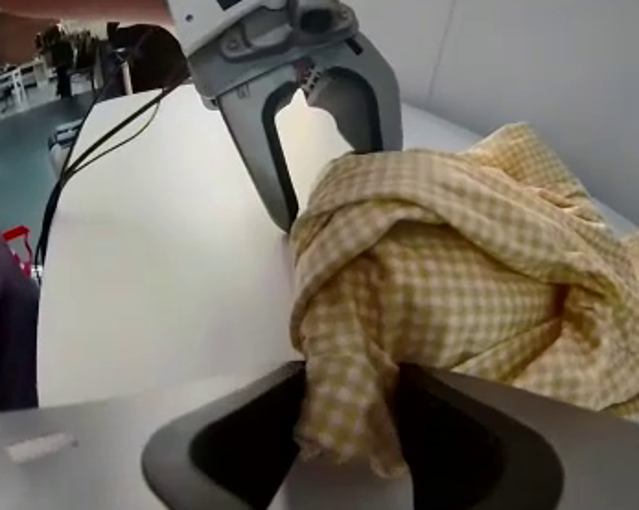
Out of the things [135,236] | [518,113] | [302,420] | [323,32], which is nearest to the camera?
[302,420]

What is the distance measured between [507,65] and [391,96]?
430 mm

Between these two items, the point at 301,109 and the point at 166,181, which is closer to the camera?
the point at 166,181

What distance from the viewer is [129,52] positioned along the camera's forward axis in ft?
2.44

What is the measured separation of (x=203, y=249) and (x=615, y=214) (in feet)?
1.81

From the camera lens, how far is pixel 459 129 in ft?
1.52

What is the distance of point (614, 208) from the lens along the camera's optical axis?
0.31 meters

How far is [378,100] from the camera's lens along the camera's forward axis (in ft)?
0.53

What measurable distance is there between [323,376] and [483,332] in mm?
65

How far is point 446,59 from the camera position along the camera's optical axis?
0.46 m

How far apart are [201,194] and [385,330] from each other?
0.700ft

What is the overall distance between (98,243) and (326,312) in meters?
0.20

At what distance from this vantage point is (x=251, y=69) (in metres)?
0.14

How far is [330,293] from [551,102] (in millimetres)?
530

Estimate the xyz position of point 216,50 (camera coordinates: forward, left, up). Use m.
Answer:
(0.134, 0.063, 0.116)

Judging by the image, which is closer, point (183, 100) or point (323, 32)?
point (323, 32)

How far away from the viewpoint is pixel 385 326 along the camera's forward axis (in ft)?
0.34

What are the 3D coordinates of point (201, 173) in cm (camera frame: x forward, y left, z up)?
(27.0, 12.2, 8.1)

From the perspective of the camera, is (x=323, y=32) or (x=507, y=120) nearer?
(x=323, y=32)

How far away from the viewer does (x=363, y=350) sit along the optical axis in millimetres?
95

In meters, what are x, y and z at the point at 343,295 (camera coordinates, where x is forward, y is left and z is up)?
(0.104, -0.009, -0.015)

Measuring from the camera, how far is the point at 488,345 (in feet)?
0.33

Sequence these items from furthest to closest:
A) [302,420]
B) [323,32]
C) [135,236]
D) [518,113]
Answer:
1. [518,113]
2. [135,236]
3. [323,32]
4. [302,420]
